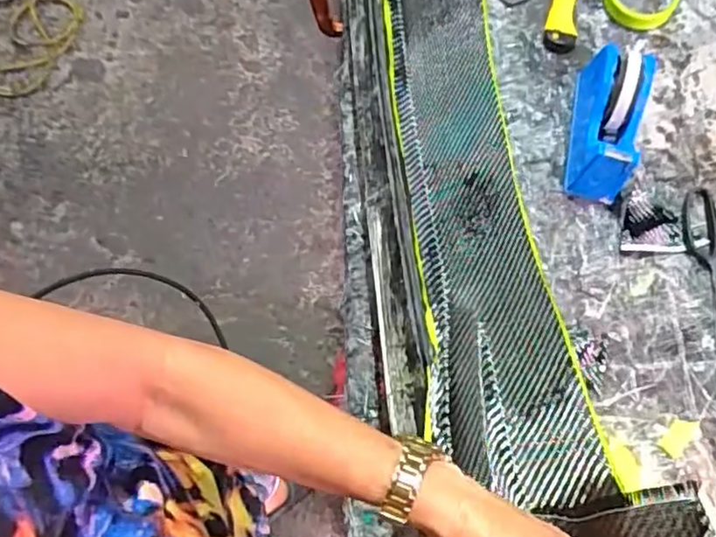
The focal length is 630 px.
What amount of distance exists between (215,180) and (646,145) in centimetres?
114.7

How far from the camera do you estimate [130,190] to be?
167.8 centimetres

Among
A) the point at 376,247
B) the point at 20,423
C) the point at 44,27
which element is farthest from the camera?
the point at 44,27

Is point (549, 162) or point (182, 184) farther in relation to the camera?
point (182, 184)

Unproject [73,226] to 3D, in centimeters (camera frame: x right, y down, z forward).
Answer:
(-71.9, -10.6, 167.1)

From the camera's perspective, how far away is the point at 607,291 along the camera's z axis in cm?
67.1

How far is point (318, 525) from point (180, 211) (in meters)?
0.84

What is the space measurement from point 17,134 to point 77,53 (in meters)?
0.29

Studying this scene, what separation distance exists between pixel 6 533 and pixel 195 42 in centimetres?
173.5

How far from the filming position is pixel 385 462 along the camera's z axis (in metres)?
0.41

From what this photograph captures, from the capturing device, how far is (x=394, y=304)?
22.55 inches

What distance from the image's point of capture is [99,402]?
0.36m

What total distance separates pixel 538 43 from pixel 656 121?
178 mm

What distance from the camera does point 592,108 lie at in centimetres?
69.9

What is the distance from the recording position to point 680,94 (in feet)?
2.45

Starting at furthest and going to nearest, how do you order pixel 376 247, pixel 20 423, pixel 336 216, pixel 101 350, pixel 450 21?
pixel 336 216 > pixel 450 21 > pixel 376 247 > pixel 101 350 > pixel 20 423

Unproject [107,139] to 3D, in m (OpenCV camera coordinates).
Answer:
(-0.653, -0.338, 1.727)

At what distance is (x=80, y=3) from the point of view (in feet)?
6.25

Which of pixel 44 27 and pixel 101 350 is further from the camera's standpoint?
pixel 44 27

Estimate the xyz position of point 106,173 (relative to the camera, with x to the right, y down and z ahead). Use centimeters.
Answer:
(-64.3, -24.2, 168.5)

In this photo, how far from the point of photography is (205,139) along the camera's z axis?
165.9cm

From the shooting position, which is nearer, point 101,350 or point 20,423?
point 20,423

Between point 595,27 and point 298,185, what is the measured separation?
0.92 metres
